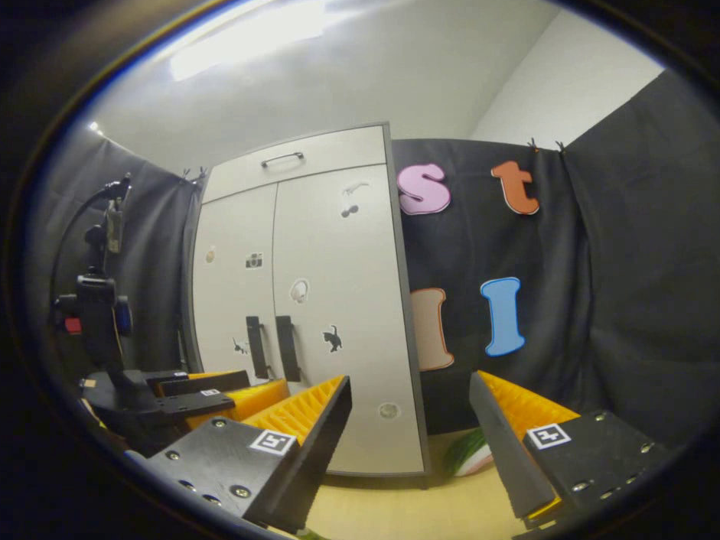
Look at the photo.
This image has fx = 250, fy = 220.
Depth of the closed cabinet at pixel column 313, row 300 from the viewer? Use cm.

Around 47.9 centimetres.

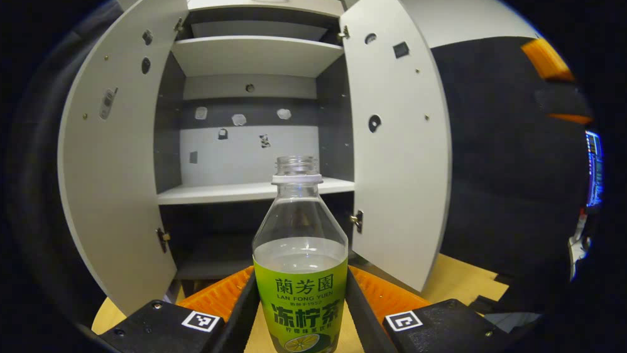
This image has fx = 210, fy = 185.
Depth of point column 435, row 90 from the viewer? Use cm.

Around 23.7 centimetres.

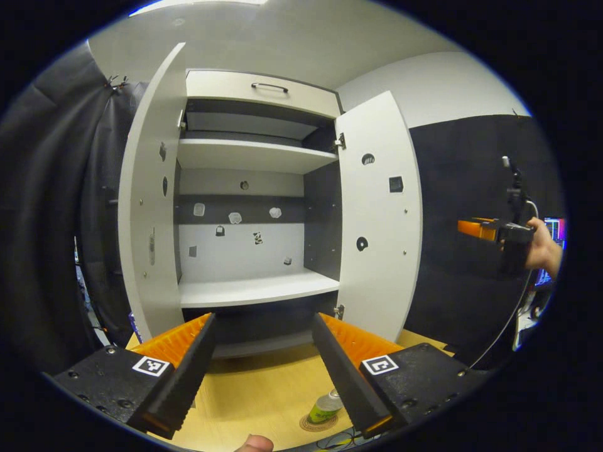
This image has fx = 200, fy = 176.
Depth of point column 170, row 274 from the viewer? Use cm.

Around 29.7 centimetres.

